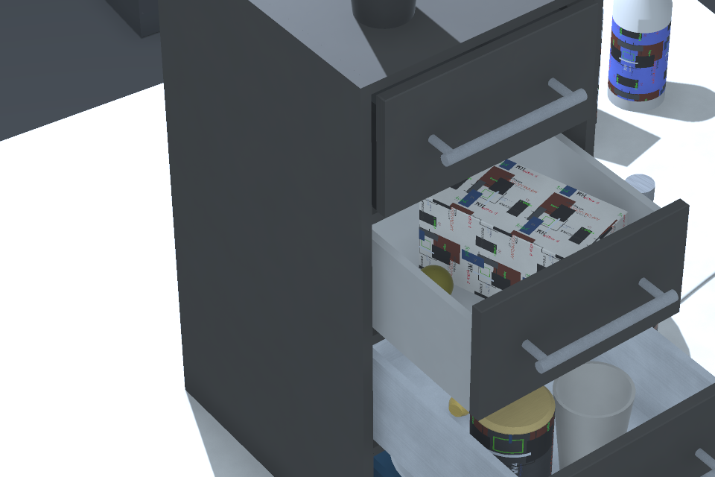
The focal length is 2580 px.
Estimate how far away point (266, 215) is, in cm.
232.8
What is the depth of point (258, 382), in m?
2.49
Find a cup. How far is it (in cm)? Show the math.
Pixel: (590, 408)
Edge pixels: (591, 361), (598, 447)
Size in pixels = sqrt((598 - 591)^2 + (447 - 361)^2) = 86 px
Physical size: about 8.0 cm
Distance = focal length * physical size / size in pixels = 2580 * 8.0 / 86 = 240.0 cm
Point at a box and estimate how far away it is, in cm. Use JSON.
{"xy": [509, 226], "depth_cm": 224.7}
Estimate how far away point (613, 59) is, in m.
2.97
